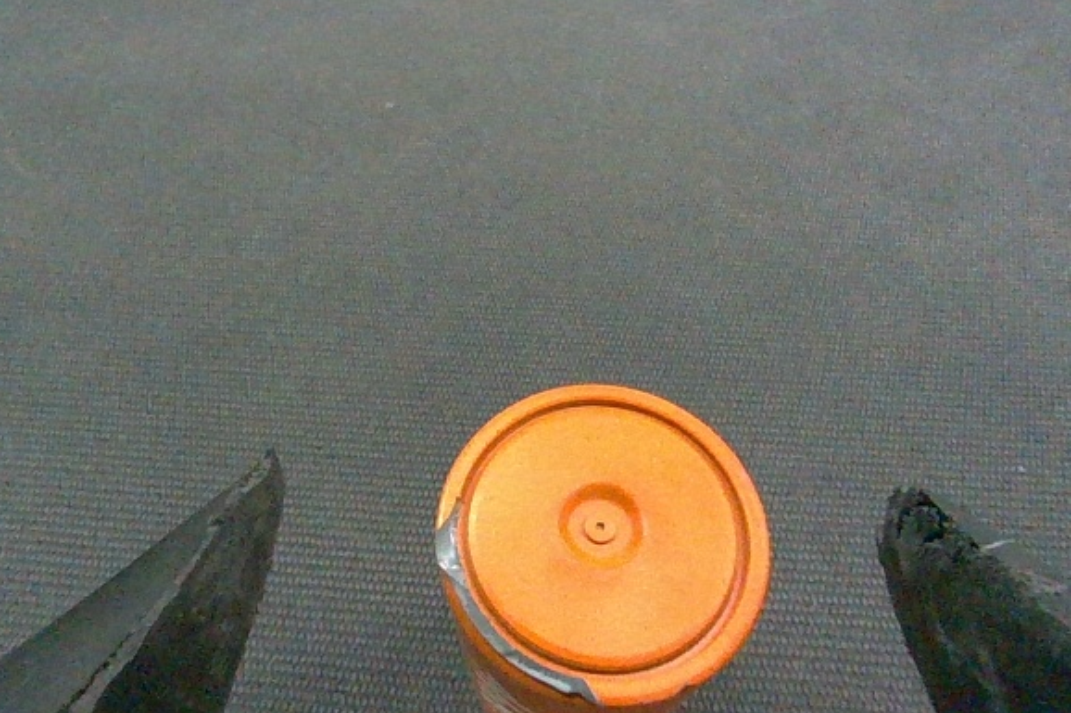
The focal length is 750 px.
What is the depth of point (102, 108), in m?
0.315
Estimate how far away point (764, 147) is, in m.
0.290
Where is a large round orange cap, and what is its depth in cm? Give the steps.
Position in the image: (612, 521)
Endpoints: (461, 549), (759, 506)
Apparent span = sqrt((759 - 461)^2 + (549 - 506)^2) = 301 px
Physical span: about 4.1 cm
Depth = focal length * physical span / apparent span = 750 * 4.1 / 301 = 10.2 cm
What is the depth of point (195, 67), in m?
0.336
